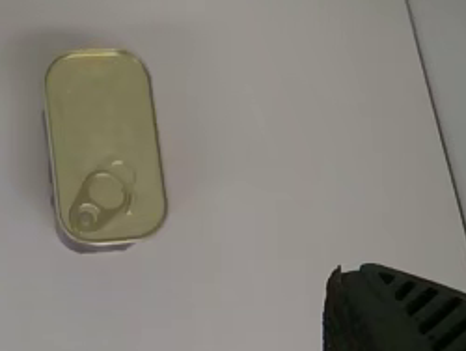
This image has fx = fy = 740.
In the real world, the longest dimension of the gold-lidded tin at (99, 111) is about 4.0 inches.
The depth of the gold-lidded tin at (99, 111) is 14.6 inches.
The breadth of the gold-lidded tin at (99, 111) is about 2.1 inches.
